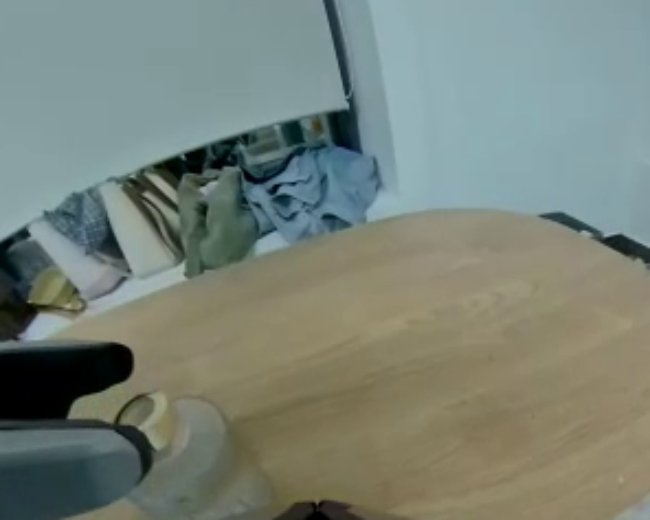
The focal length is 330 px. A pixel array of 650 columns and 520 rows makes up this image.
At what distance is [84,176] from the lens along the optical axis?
83.0 cm

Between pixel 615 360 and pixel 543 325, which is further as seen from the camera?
pixel 543 325

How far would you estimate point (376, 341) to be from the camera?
28.5 centimetres

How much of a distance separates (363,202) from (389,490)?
2.420 ft

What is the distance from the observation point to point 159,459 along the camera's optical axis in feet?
0.391

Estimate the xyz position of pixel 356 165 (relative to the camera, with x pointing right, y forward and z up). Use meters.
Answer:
(0.087, 0.923, 0.261)

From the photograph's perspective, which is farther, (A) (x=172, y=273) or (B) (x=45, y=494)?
(A) (x=172, y=273)

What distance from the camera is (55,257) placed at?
0.696 m

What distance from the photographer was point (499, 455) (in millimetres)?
164

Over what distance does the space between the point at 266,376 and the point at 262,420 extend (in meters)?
0.050

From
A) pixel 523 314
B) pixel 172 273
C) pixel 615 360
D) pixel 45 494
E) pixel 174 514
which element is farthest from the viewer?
pixel 172 273

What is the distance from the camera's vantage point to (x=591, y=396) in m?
0.182

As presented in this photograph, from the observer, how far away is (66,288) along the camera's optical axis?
2.590 feet

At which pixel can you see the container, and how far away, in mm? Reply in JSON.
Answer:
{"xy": [165, 442], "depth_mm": 124}

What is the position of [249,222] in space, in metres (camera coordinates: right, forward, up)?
(-0.178, 0.786, 0.091)

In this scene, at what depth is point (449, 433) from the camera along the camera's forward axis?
0.611 ft

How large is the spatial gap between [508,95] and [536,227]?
0.557m

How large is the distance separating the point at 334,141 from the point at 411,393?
3.367ft
